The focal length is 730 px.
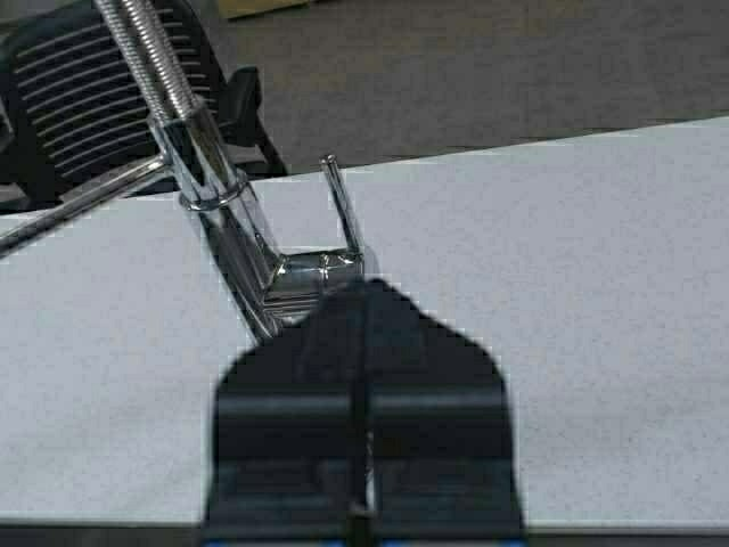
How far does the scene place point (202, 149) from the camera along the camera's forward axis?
375mm

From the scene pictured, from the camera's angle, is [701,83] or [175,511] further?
[701,83]

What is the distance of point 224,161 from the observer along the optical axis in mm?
386

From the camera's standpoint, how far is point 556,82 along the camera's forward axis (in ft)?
8.55

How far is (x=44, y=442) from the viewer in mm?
657

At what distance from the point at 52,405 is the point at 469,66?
244.7cm

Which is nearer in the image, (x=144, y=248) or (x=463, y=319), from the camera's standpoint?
(x=463, y=319)

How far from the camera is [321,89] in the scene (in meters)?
3.10

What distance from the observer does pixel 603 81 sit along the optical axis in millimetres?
2527

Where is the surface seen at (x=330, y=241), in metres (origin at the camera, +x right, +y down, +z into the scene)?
(-0.070, -0.016, 0.780)

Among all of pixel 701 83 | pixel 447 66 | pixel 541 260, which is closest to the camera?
pixel 541 260

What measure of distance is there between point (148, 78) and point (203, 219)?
78 mm

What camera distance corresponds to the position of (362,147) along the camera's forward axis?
2617 millimetres

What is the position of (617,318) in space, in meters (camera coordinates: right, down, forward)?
(0.178, 0.051, 0.590)

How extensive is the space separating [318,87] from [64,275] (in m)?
2.38

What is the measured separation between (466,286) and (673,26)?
94.79 inches

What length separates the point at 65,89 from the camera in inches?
53.61

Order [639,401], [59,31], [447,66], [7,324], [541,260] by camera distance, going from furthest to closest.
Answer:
[447,66], [59,31], [7,324], [541,260], [639,401]

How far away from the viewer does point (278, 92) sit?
10.497 feet

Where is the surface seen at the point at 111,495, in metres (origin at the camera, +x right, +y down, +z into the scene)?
(-0.231, 0.194, 0.590)

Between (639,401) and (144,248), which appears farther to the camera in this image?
(144,248)

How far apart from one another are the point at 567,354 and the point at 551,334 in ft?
0.09

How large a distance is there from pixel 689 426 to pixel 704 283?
0.471ft
